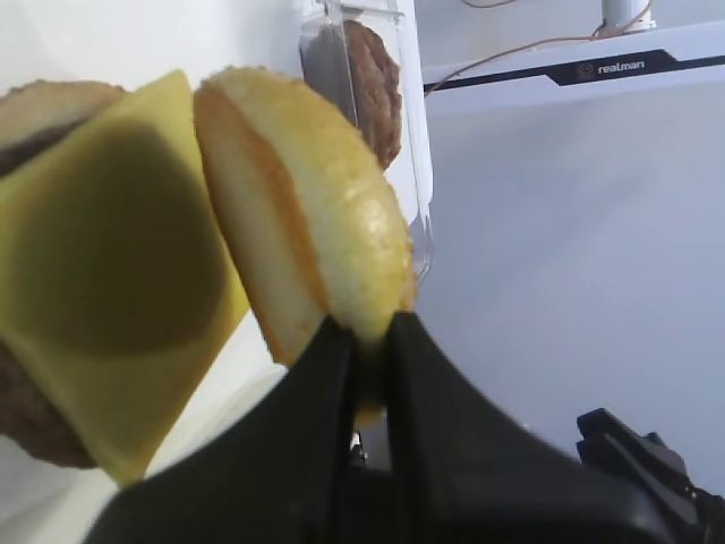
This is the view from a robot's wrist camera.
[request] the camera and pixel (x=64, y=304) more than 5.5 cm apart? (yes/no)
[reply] yes
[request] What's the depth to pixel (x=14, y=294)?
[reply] approximately 11.8 cm
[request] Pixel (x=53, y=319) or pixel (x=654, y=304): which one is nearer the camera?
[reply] pixel (x=53, y=319)
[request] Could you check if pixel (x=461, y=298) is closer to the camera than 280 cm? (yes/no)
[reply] yes
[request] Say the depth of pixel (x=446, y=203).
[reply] approximately 190.7 cm
